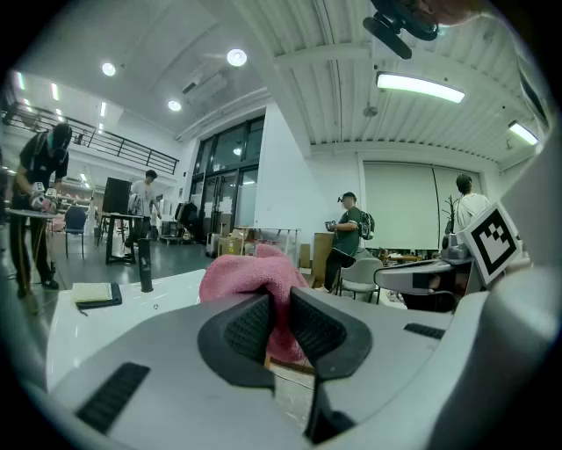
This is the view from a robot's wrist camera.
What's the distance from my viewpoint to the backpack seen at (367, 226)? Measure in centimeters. 183 centimetres
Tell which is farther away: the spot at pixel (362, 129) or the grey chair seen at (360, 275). the spot at pixel (362, 129)
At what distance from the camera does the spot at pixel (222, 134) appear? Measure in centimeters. 456 centimetres
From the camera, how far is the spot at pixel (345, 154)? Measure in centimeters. 261 centimetres
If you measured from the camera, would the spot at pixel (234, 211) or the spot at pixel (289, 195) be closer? the spot at pixel (289, 195)
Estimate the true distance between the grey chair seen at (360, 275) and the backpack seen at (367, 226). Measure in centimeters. 94 centimetres
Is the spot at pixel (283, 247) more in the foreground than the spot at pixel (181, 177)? yes
